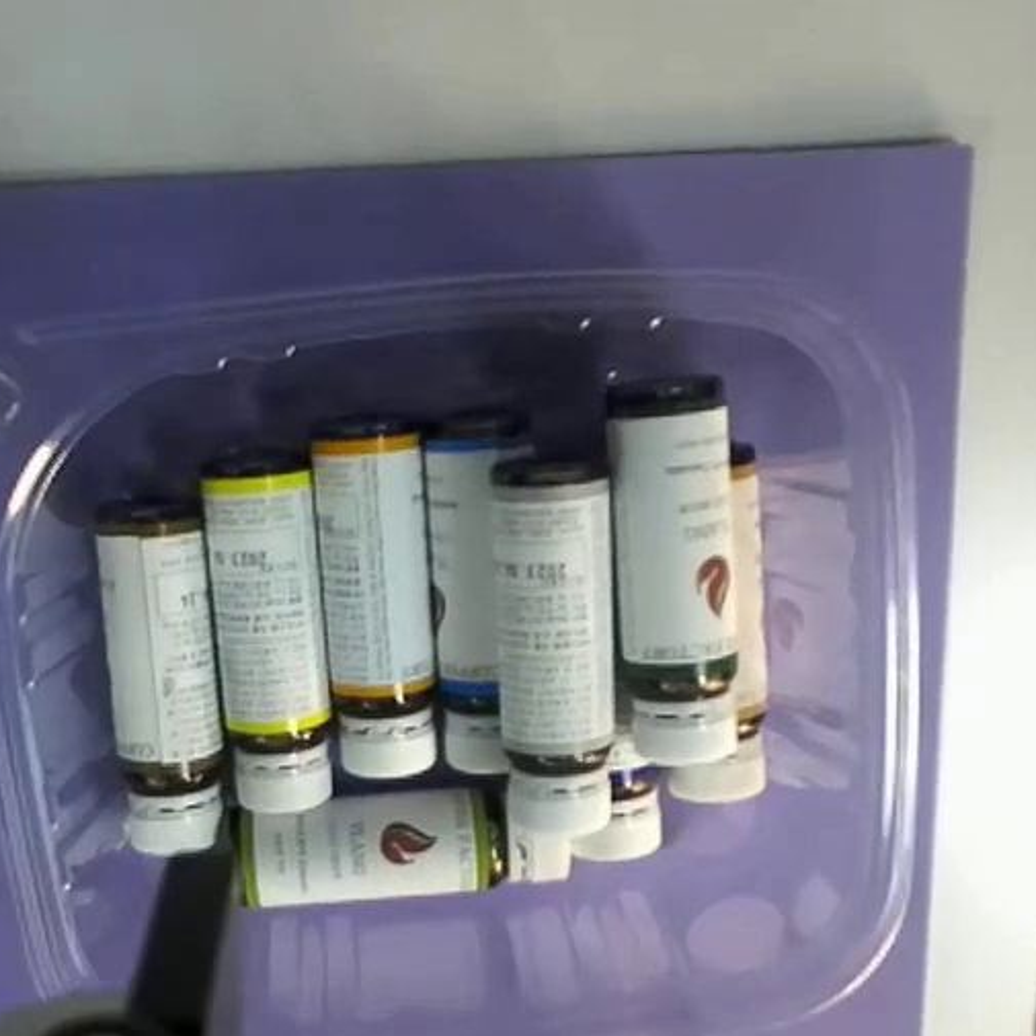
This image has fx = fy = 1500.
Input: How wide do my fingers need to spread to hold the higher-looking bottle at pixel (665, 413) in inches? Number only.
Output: 0.9
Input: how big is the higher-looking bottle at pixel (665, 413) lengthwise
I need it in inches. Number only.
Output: 3.1
